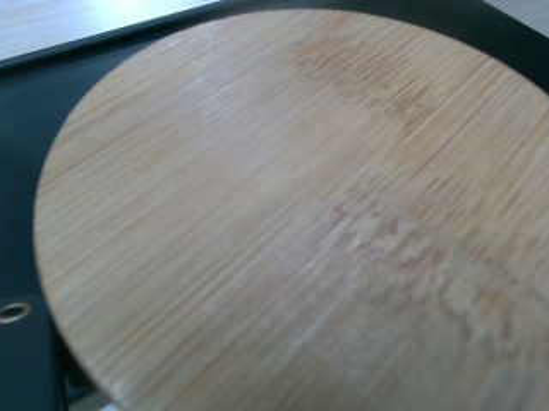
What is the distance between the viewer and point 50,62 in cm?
22.1

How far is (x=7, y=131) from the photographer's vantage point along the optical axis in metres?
0.185

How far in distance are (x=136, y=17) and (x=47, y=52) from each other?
86 mm

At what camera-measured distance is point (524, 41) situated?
27.5 centimetres

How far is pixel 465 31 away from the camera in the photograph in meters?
0.278

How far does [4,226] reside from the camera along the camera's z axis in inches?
6.07

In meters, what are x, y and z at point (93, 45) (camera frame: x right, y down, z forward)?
(-0.118, -0.105, 0.231)

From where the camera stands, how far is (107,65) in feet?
0.737

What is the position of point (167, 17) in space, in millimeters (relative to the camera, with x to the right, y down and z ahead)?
(-74, -130, 250)

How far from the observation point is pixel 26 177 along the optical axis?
17.0cm

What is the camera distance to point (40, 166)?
0.175 m

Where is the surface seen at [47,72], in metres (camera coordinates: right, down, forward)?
(-0.140, -0.082, 0.215)

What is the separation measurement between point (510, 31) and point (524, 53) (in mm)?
27

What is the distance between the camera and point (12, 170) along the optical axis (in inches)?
6.75
